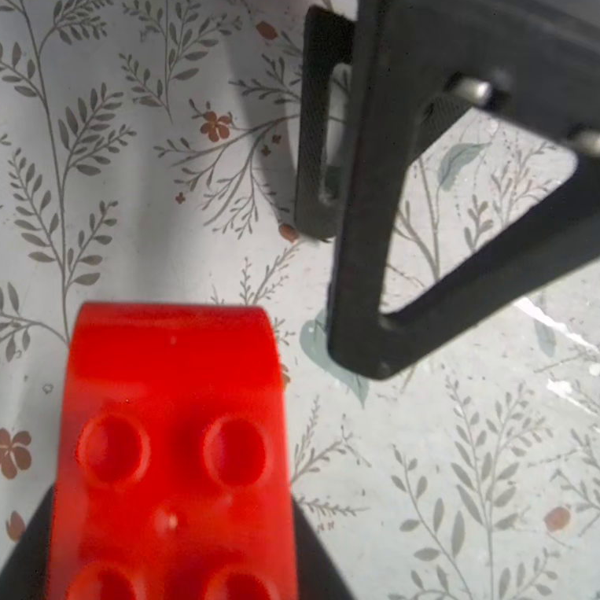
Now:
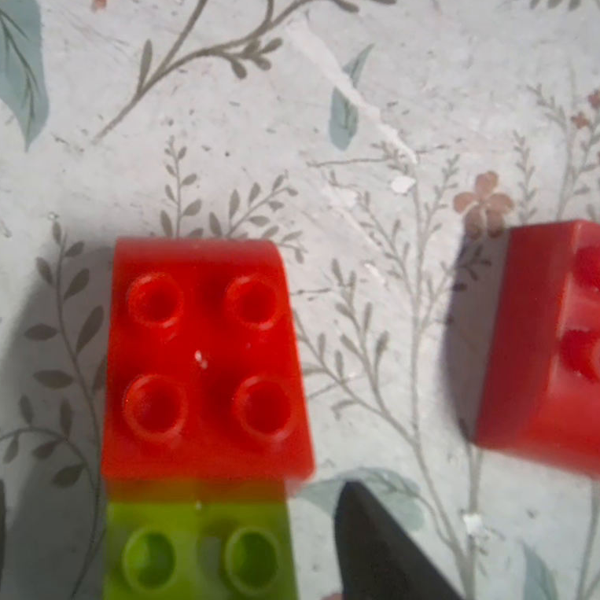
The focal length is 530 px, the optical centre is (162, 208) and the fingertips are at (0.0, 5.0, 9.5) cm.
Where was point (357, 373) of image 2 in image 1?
out of view
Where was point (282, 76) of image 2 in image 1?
[499, 319]
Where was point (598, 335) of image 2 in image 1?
out of view
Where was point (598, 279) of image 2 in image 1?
out of view
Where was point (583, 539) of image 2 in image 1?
out of view
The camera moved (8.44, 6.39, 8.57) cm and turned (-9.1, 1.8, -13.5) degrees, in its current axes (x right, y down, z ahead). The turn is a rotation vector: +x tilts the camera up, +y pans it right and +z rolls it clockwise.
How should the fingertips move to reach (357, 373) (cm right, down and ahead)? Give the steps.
Match in image 1: out of view, so can't triangulate
Estimated depth ~ 11.9 cm
Right of the camera ~ 4.4 cm
Down from the camera ~ 3.5 cm
Offset = (right, down, depth) - fingertips = (4.4, 3.5, 11.9) - (0.0, 5.0, 9.5) = (4.4, -1.5, 2.4) cm
Between the fingers? no
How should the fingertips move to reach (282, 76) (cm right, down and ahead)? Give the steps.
Match in image 1: (499, 319)
Lens distortion: small, but non-square pixels can throw off triangulation
Estimated depth ~ 12.4 cm
Right of the camera ~ 2.8 cm
Down from the camera ~ -2.9 cm
Offset = (right, down, depth) - fingertips = (2.8, -2.9, 12.4) - (0.0, 5.0, 9.5) = (2.8, -7.9, 2.9) cm
Between the fingers? no
